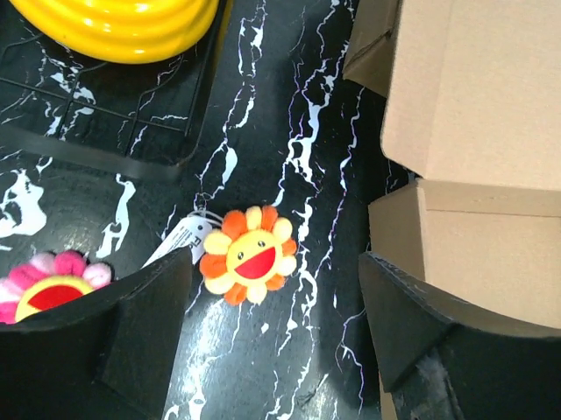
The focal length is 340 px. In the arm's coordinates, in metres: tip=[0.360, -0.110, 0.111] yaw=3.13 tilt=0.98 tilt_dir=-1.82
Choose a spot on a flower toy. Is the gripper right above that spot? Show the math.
Flower toy: at (248, 260)
Spot straight below the gripper: (238, 250)
Offset right in the picture: about 0.007 m
Offset up in the picture: about -0.006 m
Picture right, in the arm's axes = (cos(yaw), sin(yaw)) = (cos(3.13), sin(3.13)) = (-1.000, 0.012)
Picture up, in the arm's axes = (-sin(yaw), cos(yaw)) = (-0.012, -1.000)
Move = offset right * picture right + offset up * picture up = 0.007 * (-1.000, 0.012) + (-0.006) * (-0.012, -1.000) = (-0.007, 0.006) m
Target = tip + move = (0.360, -0.110) + (-0.007, 0.006) = (0.353, -0.104) m
Distance to move = sqrt((-0.007)^2 + 0.006^2) = 0.009 m
Lined up (within 0.02 m)? 0.009 < 0.02, so yes
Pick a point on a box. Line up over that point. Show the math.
Box: at (472, 122)
Spot straight below the gripper: (238, 250)
Offset right in the picture: about 0.139 m
Offset up in the picture: about 0.085 m
Picture right, in the arm's axes = (cos(yaw), sin(yaw)) = (cos(3.13), sin(3.13)) = (-1.000, 0.012)
Picture up, in the arm's axes = (-sin(yaw), cos(yaw)) = (-0.012, -1.000)
Move = offset right * picture right + offset up * picture up = 0.139 * (-1.000, 0.012) + 0.085 * (-0.012, -1.000) = (-0.140, -0.083) m
Target = tip + move = (0.360, -0.110) + (-0.140, -0.083) = (0.220, -0.193) m
Distance to move = sqrt((-0.140)^2 + (-0.083)^2) = 0.163 m
Lined up already (within 0.02 m)? 0.163 >= 0.02, so no
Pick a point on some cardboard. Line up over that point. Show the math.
Cardboard: at (369, 59)
Spot straight below the gripper: (238, 250)
Offset right in the picture: about 0.090 m
Offset up in the picture: about 0.139 m
Picture right, in the arm's axes = (cos(yaw), sin(yaw)) = (cos(3.13), sin(3.13)) = (-1.000, 0.012)
Picture up, in the arm's axes = (-sin(yaw), cos(yaw)) = (-0.012, -1.000)
Move = offset right * picture right + offset up * picture up = 0.090 * (-1.000, 0.012) + 0.139 * (-0.012, -1.000) = (-0.092, -0.138) m
Target = tip + move = (0.360, -0.110) + (-0.092, -0.138) = (0.268, -0.248) m
Distance to move = sqrt((-0.092)^2 + (-0.138)^2) = 0.166 m
Lined up already (within 0.02 m)? 0.166 >= 0.02, so no
